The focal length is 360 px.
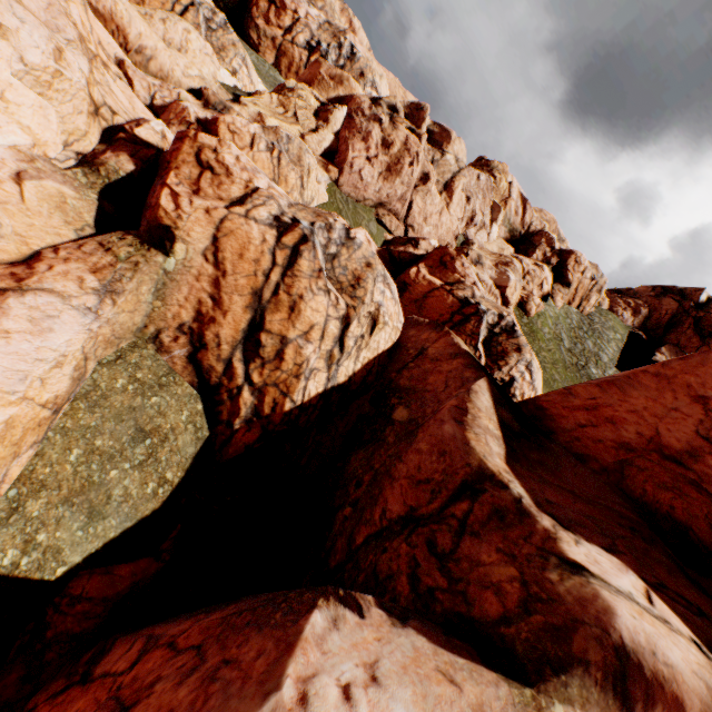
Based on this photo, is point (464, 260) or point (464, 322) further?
point (464, 260)

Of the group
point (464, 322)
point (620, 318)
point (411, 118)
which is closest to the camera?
point (464, 322)

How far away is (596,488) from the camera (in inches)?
484

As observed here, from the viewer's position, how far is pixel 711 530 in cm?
1240

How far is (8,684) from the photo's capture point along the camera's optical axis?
6.83m

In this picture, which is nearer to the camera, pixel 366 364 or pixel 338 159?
pixel 366 364

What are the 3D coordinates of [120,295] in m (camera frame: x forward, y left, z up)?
(10.61, 7.01, 1.81)

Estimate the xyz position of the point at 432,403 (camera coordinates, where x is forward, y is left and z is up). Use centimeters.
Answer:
(1458, -312, -194)

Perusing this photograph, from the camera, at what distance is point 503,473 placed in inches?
406

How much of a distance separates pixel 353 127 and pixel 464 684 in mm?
29122

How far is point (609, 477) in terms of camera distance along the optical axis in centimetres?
1514

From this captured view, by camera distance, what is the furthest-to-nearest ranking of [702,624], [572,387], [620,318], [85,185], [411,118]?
[620,318], [411,118], [572,387], [85,185], [702,624]

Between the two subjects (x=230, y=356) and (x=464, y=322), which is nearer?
(x=230, y=356)

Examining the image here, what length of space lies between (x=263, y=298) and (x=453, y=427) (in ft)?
25.9

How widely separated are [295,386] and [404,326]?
834 centimetres

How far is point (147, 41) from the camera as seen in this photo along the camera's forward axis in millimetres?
17812

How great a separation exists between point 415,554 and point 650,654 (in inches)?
179

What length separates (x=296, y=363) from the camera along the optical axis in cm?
1305

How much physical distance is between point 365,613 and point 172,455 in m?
7.58

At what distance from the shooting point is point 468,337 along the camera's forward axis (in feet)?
65.4

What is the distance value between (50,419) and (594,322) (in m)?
56.4

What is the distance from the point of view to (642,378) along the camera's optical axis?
54.9ft

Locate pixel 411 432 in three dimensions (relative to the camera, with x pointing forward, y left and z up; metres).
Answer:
(13.49, -2.09, -2.89)
